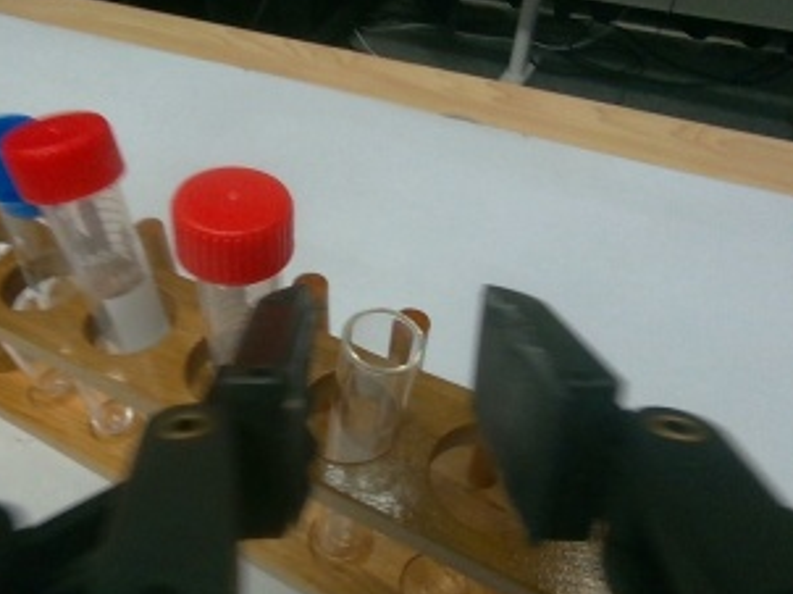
### The wooden rack seen at (405, 495) and the red cap seen at (232, 203): distance?
6.4 centimetres

### How wide is the red cap seen at (232, 203), for grasping purposes?
1.9 centimetres

### Estimate depth: the red cap seen at (232, 203).
9.5 centimetres

